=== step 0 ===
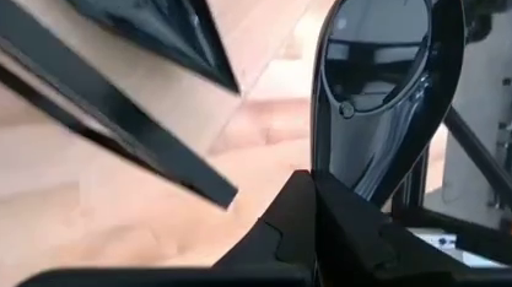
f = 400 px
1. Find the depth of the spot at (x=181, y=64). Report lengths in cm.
16.6 cm
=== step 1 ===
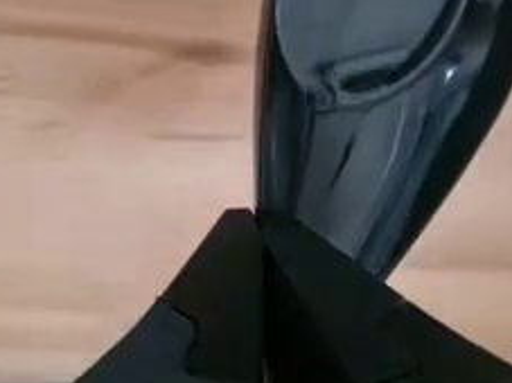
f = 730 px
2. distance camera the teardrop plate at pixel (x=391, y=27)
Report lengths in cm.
10.8 cm
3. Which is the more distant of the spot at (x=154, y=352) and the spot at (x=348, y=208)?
The spot at (x=348, y=208)
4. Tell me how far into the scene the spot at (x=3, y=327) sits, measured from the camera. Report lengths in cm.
23.4 cm
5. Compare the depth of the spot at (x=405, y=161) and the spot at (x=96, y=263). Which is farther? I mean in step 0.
The spot at (x=96, y=263)
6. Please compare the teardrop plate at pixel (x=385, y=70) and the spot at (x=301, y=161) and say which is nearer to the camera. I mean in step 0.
The teardrop plate at pixel (x=385, y=70)
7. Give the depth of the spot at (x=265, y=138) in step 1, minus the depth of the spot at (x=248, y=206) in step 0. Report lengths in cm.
-32.8 cm
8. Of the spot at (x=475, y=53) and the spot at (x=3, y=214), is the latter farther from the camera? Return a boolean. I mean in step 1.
True
